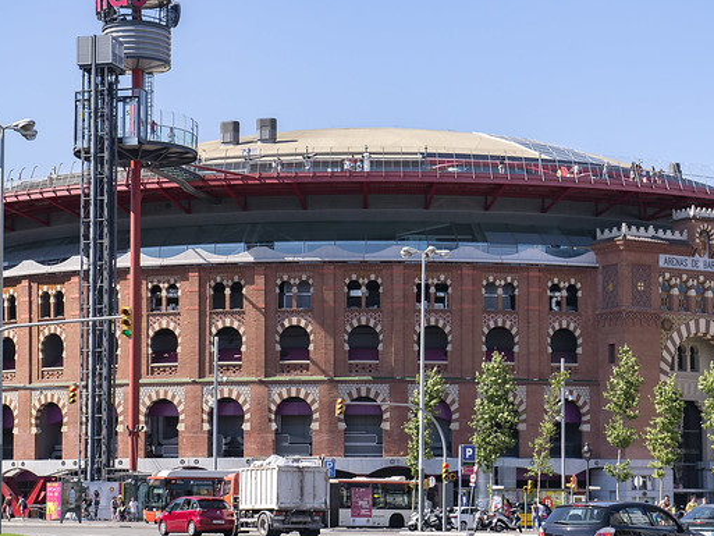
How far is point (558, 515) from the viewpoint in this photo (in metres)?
31.2

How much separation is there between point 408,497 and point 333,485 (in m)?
4.55

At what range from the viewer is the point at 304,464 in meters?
56.7

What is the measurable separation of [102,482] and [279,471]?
24191mm

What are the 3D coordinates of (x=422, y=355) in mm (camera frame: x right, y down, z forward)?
(2910, 3903, 65656)

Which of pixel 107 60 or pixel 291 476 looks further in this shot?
pixel 107 60

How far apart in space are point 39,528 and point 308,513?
655 inches

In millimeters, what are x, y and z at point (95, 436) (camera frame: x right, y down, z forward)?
(-13744, 8847, 77138)

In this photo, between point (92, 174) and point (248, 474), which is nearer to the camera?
point (248, 474)

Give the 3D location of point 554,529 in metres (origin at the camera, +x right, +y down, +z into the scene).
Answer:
(4.07, 5.39, 30.44)

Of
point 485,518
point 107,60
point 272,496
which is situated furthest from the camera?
point 107,60

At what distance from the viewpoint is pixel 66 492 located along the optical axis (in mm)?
75872

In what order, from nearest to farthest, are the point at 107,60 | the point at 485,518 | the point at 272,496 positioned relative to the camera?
the point at 272,496
the point at 485,518
the point at 107,60

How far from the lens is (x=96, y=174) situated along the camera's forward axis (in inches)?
3094

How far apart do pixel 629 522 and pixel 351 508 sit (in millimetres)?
42408

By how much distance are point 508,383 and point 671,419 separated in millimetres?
8768

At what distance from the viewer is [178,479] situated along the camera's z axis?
72874 mm

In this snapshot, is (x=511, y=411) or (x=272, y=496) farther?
(x=511, y=411)

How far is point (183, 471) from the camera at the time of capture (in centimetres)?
7369

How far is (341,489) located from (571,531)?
42052 mm

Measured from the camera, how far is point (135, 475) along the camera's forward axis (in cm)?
7819

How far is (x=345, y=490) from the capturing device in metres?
71.7

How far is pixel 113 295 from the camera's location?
79245 mm
